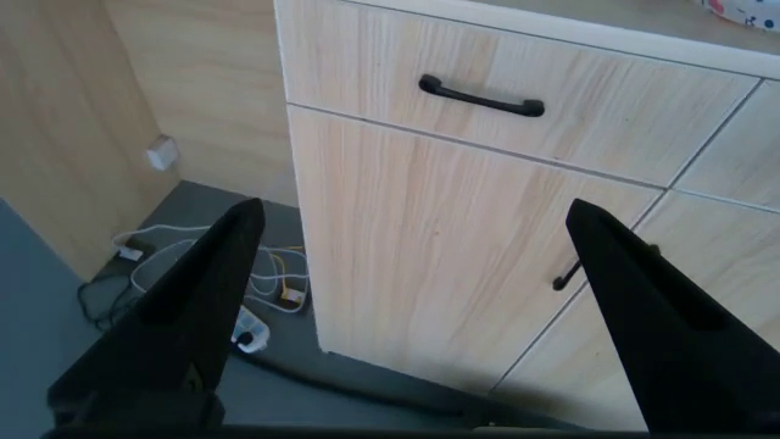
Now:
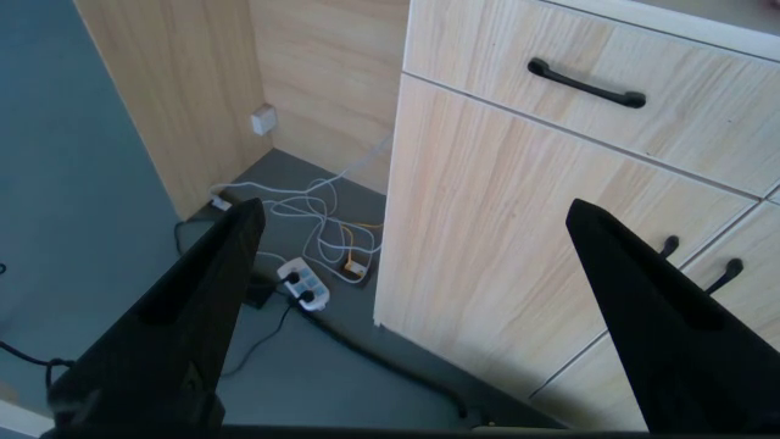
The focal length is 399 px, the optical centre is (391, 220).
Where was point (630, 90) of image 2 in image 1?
[527, 99]
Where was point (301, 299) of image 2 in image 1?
[239, 343]
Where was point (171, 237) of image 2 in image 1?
[74, 301]
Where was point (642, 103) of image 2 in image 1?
[541, 110]
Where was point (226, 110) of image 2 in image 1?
[113, 150]
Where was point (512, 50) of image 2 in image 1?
[399, 69]
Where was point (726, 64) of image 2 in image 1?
[614, 64]
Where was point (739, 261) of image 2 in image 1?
[656, 247]
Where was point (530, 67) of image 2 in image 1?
[422, 85]
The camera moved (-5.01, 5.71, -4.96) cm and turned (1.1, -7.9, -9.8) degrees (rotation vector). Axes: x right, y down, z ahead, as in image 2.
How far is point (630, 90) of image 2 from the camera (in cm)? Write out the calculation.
Match in image 1: (527, 99)
Lens distortion: small
With the camera's turn undone = (527, 99) rotated by (-1.1, 7.9, 9.8) degrees = (610, 131)
Disparity in y = 131 - 90 = 41 px
Pixels from centre = 131 - 220 = -89 px
Depth = (focal length * move down - pixels from centre * move ahead) / disparity = (399 * 5.71 - (-89) * (-4.96)) / 41 = (2278.29 - 441.44) / 41 = 1836.85 / 41 = 44.8 cm
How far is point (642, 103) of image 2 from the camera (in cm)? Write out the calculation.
Match in image 1: (541, 110)
Lens distortion: small
With the camera's turn undone = (541, 110) rotated by (-1.1, 7.9, 9.8) degrees = (624, 145)
Disparity in y = 145 - 103 = 42 px
Pixels from centre = 145 - 220 = -75 px
Depth = (focal length * move down - pixels from centre * move ahead) / disparity = (399 * 5.71 - (-75) * (-4.96)) / 42 = (2278.29 - 372) / 42 = 1906.29 / 42 = 45.4 cm
